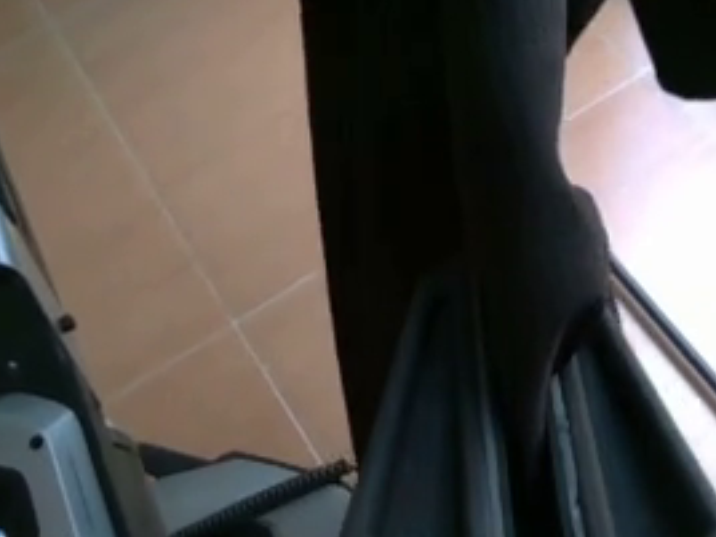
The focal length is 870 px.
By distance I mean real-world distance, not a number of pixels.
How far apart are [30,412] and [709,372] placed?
0.963 meters

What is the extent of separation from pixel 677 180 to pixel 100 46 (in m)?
1.034

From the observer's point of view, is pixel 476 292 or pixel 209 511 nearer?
pixel 476 292

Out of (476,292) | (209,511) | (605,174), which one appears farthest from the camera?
(605,174)

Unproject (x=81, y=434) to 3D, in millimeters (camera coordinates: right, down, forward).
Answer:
(-139, 85, 446)

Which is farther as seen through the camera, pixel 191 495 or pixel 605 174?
pixel 605 174

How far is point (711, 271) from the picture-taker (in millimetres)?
1227

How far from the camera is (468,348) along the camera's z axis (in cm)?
10.6

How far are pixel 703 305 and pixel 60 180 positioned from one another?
3.440 ft

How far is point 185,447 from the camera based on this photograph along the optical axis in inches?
48.44

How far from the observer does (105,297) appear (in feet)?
4.498

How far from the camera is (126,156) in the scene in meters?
1.494

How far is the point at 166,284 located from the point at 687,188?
0.813 m

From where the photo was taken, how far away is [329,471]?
935 mm

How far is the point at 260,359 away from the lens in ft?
4.186

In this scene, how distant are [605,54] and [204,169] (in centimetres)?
69.8

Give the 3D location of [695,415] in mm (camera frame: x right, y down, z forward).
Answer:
(462, 203, 1142)

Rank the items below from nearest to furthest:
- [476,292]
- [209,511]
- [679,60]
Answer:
1. [476,292]
2. [679,60]
3. [209,511]

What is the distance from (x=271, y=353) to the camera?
127.8 cm

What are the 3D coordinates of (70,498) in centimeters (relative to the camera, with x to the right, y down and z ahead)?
(-13.7, 11.1, 42.0)

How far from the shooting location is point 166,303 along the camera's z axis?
134.7 centimetres

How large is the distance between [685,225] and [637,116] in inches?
8.58
